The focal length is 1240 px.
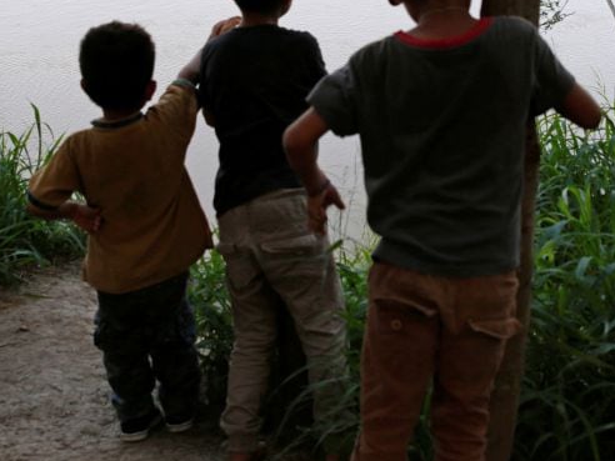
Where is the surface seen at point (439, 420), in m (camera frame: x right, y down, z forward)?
(0.22, 0.32, 2.11)

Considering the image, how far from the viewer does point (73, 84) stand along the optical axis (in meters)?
6.37

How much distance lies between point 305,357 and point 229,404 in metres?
0.20

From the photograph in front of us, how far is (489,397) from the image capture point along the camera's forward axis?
2.17 m

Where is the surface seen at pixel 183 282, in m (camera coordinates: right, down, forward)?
(-0.28, 0.12, 2.75)

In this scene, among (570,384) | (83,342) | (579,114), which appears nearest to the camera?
(579,114)

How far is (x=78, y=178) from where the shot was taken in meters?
2.61

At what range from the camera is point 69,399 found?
10.4 ft

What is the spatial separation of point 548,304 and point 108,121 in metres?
0.99

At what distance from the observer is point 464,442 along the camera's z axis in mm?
2095

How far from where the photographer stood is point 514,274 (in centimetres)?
203

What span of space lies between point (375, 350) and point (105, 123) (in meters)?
0.86

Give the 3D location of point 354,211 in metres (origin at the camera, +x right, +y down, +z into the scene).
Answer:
(0.19, -0.08, 4.96)

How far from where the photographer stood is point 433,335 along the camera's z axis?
6.70 feet

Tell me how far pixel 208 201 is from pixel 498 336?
3.30 metres

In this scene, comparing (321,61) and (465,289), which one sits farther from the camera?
(321,61)

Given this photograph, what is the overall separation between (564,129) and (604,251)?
1.33 m

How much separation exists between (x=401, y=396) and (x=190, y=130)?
2.81 ft

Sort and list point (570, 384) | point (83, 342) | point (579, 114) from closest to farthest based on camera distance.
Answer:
1. point (579, 114)
2. point (570, 384)
3. point (83, 342)

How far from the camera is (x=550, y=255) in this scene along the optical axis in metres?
2.74

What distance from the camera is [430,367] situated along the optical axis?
208cm

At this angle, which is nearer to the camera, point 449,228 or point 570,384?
point 449,228

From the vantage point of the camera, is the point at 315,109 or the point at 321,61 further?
the point at 321,61
